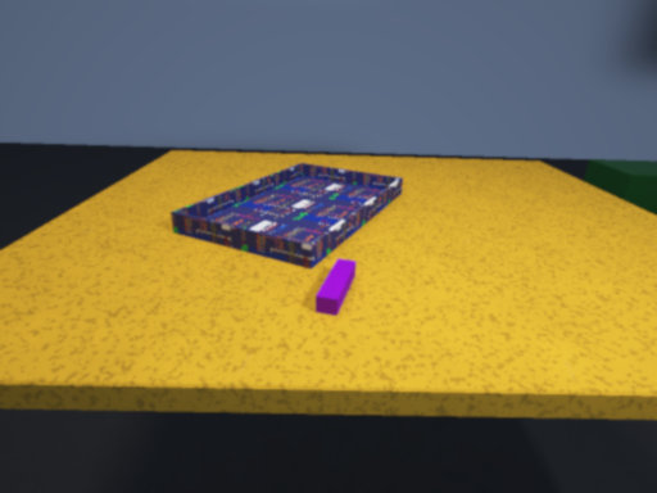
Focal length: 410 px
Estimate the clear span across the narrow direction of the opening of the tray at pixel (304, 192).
~222mm
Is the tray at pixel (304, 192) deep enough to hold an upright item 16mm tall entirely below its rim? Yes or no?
yes
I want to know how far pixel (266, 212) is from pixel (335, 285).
~287mm
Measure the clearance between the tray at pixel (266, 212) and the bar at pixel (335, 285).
~32mm
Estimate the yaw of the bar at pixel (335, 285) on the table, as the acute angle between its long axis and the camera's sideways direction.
~75°
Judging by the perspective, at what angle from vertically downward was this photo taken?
~66°
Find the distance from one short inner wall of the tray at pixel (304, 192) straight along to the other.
~367mm
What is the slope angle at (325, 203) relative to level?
~0°
